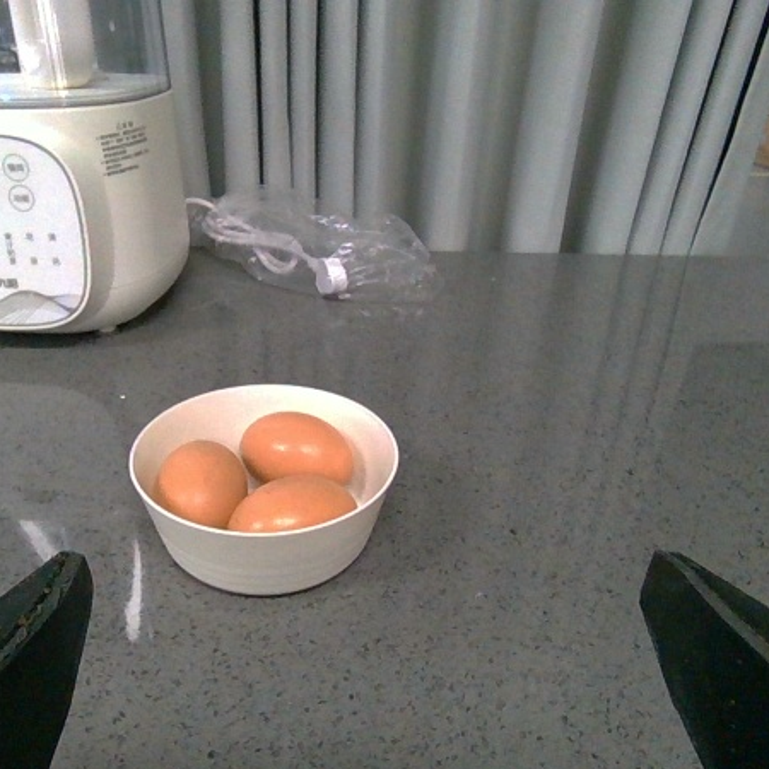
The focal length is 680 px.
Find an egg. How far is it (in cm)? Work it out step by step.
Position in the image: (294, 503)
Opposite edges: (232, 515), (348, 492)
Span in the image = √((348 - 232)² + (515 - 492)²) = 118 px
True span ≈ 4.9 cm
Depth = focal length × true span / span in the image = 680 × 4.9 / 118 = 28.2 cm
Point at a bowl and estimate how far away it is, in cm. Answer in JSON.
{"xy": [299, 559], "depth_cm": 26.8}
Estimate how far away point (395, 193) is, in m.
0.707
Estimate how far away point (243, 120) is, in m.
0.656
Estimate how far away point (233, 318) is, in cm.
56.1
